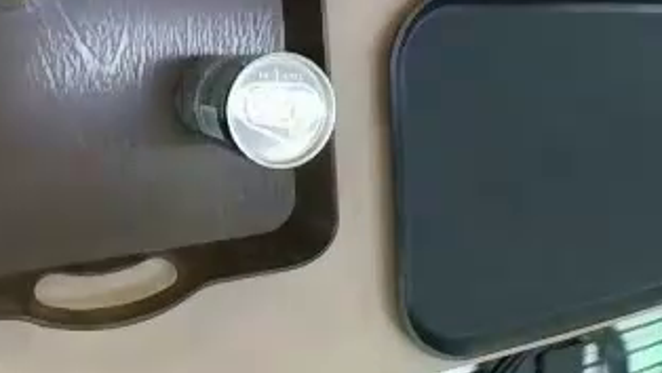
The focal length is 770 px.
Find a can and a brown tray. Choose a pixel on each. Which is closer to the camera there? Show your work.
Can: at (270, 108), depth ~ 33.7 cm
Brown tray: at (13, 150), depth ~ 41.1 cm
Depths: 33.7 < 41.1
Answer: can
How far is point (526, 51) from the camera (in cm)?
52.0
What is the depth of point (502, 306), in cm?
56.1
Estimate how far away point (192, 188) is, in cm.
45.4
